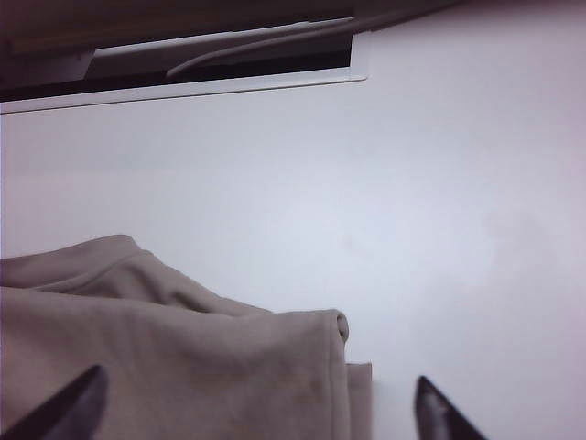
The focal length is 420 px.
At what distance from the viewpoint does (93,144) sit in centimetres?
33.7

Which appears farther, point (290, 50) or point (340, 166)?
point (290, 50)

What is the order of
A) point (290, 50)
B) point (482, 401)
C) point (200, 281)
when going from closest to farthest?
point (482, 401) → point (200, 281) → point (290, 50)

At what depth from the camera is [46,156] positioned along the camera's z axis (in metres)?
0.35

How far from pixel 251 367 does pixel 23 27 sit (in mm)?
415

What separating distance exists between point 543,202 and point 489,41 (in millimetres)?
130

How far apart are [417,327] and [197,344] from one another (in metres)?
0.11

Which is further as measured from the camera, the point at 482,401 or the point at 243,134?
the point at 243,134

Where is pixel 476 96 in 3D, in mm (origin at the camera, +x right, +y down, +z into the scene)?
(112, -77, 263)

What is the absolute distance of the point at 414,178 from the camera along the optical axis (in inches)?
9.77

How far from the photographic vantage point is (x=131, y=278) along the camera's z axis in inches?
10.28

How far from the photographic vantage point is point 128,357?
0.794 feet

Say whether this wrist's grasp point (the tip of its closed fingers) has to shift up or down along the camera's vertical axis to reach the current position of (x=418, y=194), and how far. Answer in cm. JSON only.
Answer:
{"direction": "up", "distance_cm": 5.1}

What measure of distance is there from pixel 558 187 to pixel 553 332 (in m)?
0.08

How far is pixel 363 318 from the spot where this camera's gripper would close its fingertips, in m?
0.13

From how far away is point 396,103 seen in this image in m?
0.28

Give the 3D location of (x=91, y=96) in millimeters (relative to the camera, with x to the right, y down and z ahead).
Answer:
(-180, -106, 363)

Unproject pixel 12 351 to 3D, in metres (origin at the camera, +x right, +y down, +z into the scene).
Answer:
(-0.183, 0.085, 0.266)

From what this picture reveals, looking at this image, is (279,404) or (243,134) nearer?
(279,404)

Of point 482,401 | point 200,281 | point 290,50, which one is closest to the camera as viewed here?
point 482,401

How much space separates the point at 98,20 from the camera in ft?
1.27

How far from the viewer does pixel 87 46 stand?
15.82 inches

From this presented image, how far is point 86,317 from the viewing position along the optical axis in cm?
26.1

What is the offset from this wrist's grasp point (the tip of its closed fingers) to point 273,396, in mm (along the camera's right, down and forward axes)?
(-3, 49, 107)

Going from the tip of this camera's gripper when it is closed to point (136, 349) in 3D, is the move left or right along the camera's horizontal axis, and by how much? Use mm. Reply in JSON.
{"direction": "left", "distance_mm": 84}

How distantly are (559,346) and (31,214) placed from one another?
0.35 m

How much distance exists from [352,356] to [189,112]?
0.718ft
